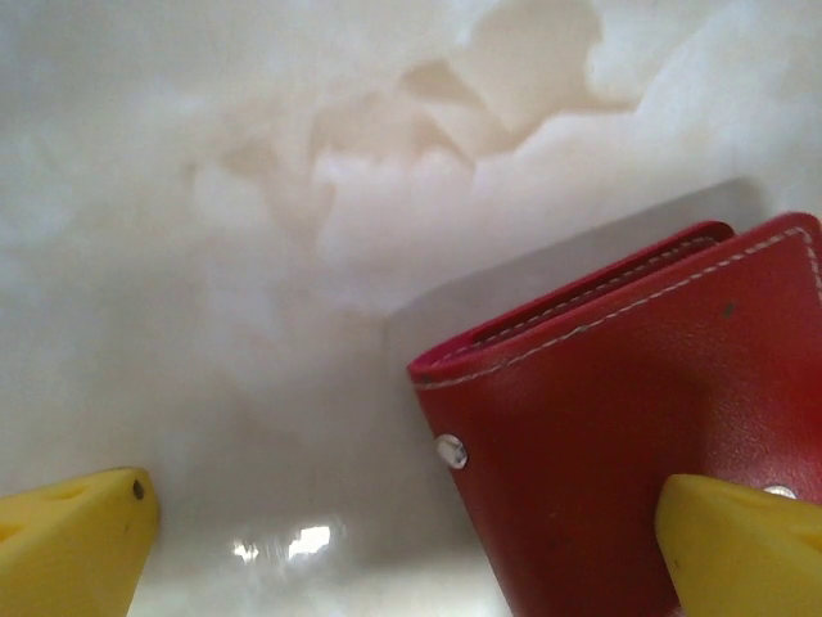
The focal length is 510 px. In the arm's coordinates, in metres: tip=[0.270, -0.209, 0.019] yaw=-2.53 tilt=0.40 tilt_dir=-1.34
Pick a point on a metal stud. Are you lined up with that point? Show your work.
Metal stud: pixel (452, 450)
Where the gripper would land: (400, 480)
Error right in the image ~ 0.007 m
Error up in the image ~ 0.011 m
Image right, in the arm's axes = (cos(yaw), sin(yaw)) = (cos(-2.53), sin(-2.53)) = (-0.819, -0.574)
Image up, in the arm's axes = (-sin(yaw), cos(yaw)) = (0.574, -0.819)
Move = error right * image right + error up * image up = 0.007 * (-0.819, -0.574) + 0.011 * (0.574, -0.819) = (0.001, -0.013) m
Goal = tip + move = (0.270, -0.209) + (0.001, -0.013) = (0.271, -0.222) m
Distance to move = sqrt(0.001**2 + (-0.013)**2) = 0.013 m
Lined up (within 0.02 m)? 0.013 < 0.02, so yes
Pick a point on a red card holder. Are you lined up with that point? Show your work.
Red card holder: pixel (672, 363)
Where the gripper would land: (400, 480)
Error right in the image ~ 0.046 m
Error up in the image ~ 0.027 m
Image right, in the arm's axes = (cos(yaw), sin(yaw)) = (cos(-2.53), sin(-2.53)) = (-0.819, -0.574)
Image up, in the arm's axes = (-sin(yaw), cos(yaw)) = (0.574, -0.819)
Move = error right * image right + error up * image up = 0.046 * (-0.819, -0.574) + 0.027 * (0.574, -0.819) = (-0.022, -0.049) m
Goal = tip + move = (0.270, -0.209) + (-0.022, -0.049) = (0.248, -0.258) m
Distance to move = sqrt((-0.022)**2 + (-0.049)**2) = 0.054 m
Lined up (within 0.02 m)? 0.054 >= 0.02, so no
